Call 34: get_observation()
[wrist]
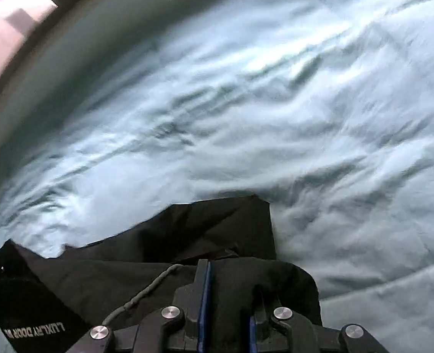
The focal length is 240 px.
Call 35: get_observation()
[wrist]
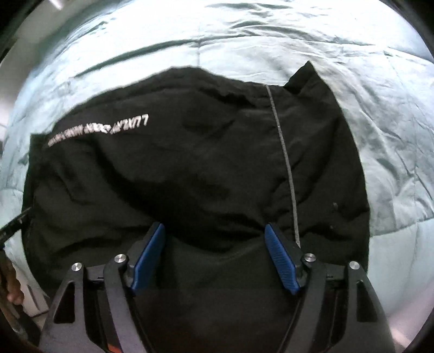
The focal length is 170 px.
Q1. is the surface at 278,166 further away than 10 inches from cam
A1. No

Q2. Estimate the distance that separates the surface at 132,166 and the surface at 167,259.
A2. 2.9 inches

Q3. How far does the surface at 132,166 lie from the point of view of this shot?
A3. 4.5 inches

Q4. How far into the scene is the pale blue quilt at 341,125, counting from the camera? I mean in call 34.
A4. 9.9 inches

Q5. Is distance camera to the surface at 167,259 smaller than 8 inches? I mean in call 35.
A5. Yes

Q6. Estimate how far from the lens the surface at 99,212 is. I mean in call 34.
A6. 15.2 inches

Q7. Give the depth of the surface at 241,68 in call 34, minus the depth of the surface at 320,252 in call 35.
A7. 10.1 inches

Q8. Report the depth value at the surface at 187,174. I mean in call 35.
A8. 4.5 inches

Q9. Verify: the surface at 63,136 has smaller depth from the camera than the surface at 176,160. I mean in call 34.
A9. No

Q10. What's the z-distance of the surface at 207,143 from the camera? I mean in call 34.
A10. 13.5 inches

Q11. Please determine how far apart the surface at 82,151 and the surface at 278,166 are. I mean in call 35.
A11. 7.0 inches

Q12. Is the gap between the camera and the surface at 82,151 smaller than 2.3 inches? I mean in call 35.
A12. No

